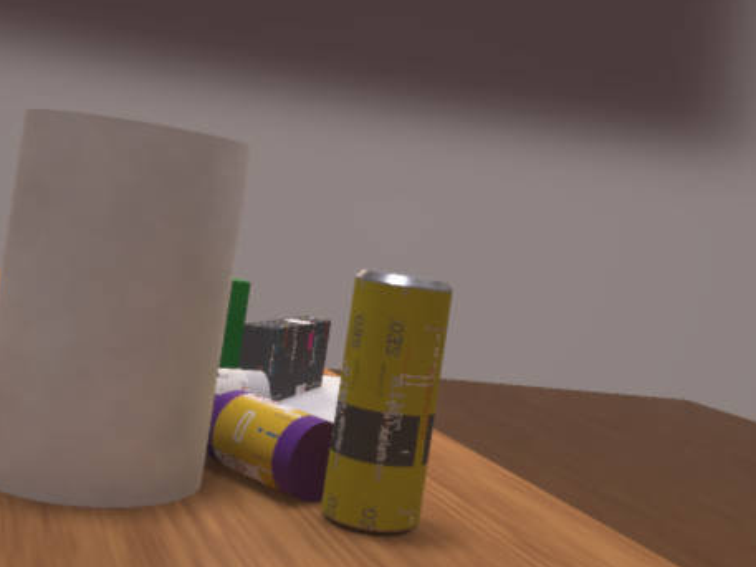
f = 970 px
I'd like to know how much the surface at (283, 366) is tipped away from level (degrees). 90 deg.
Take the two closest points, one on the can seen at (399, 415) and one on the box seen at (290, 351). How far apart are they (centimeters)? 26.3 cm.
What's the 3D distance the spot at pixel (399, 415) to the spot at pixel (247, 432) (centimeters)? 10.7 cm.
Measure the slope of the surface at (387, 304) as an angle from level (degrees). 90 deg.
